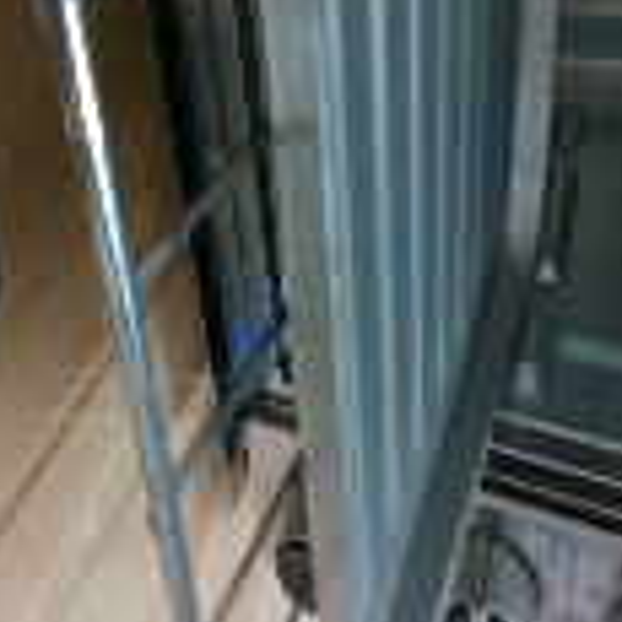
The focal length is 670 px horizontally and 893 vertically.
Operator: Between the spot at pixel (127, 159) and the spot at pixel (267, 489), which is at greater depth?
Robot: the spot at pixel (267, 489)
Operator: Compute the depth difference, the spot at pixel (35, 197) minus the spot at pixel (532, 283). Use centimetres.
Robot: approximately -9.8 cm
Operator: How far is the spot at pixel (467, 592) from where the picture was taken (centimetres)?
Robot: approximately 22.5 cm
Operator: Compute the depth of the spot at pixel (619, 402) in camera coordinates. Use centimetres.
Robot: approximately 23.1 cm
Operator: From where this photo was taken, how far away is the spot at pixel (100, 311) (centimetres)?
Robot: approximately 19.6 cm
